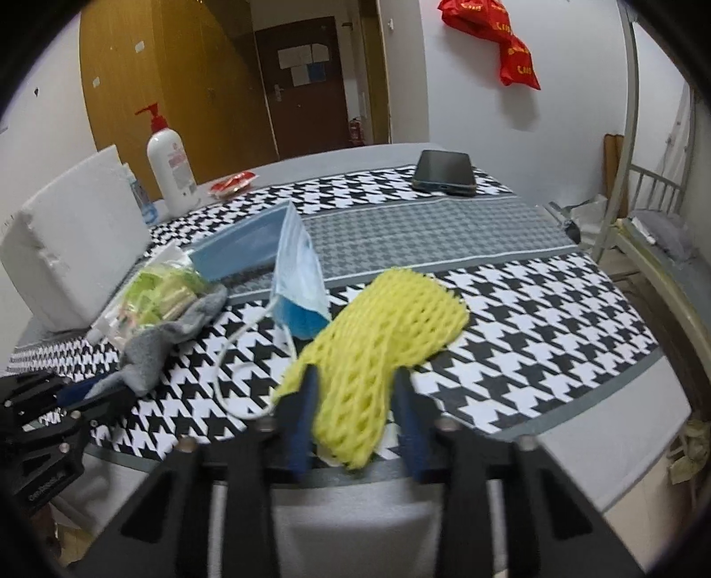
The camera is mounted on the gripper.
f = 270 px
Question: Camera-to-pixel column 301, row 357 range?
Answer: Pixel column 301, row 357 lies at roughly 5.1 inches from the camera.

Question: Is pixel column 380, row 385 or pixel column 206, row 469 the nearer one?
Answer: Looking at pixel column 380, row 385 and pixel column 206, row 469, the camera sits closer to pixel column 206, row 469.

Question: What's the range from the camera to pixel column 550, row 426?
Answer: The distance between the camera and pixel column 550, row 426 comes out to 3.9 inches.

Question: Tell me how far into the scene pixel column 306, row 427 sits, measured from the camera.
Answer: From the lens, pixel column 306, row 427 is about 3.2 inches away.

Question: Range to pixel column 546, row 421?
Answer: The distance between the camera and pixel column 546, row 421 comes out to 4.0 inches.

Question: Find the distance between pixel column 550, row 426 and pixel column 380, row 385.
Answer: The distance separating pixel column 550, row 426 and pixel column 380, row 385 is roughly 3.6 inches.

